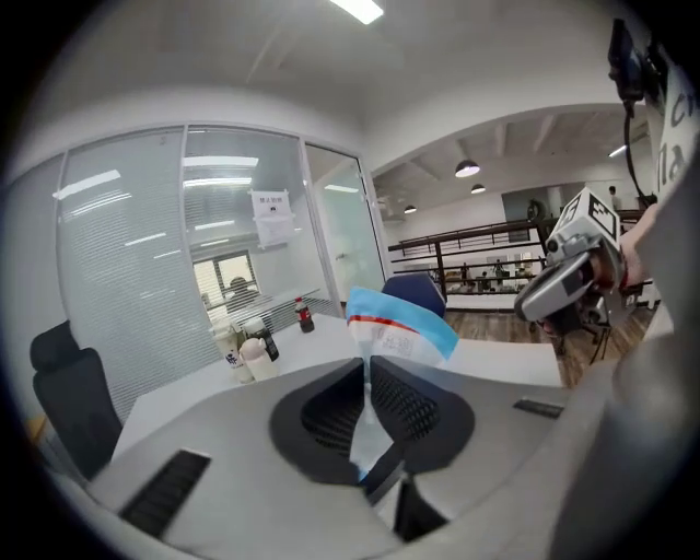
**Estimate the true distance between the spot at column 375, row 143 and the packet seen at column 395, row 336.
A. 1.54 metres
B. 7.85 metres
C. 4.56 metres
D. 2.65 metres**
D

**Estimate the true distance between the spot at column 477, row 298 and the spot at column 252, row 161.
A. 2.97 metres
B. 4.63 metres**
A

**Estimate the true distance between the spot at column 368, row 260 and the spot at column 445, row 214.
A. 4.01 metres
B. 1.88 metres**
A

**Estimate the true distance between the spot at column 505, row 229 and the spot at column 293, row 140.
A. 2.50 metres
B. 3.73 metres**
A

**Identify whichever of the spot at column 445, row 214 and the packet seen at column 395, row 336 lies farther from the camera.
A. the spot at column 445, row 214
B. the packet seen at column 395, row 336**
A

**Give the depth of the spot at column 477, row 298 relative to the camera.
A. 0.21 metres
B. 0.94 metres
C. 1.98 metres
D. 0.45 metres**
C

